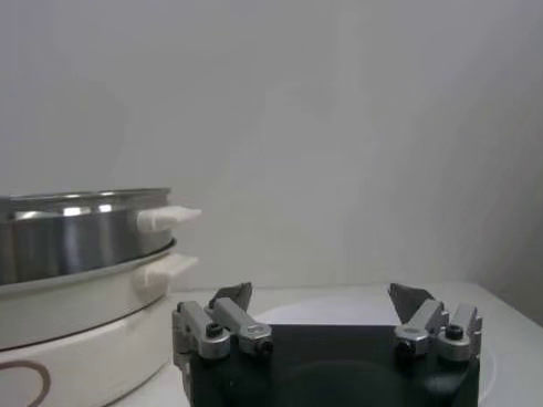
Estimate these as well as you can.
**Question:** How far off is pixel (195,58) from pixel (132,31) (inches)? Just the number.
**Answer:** 5.3

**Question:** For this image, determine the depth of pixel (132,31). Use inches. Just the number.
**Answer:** 29.2

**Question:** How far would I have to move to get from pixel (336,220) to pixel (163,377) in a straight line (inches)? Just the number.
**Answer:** 17.0

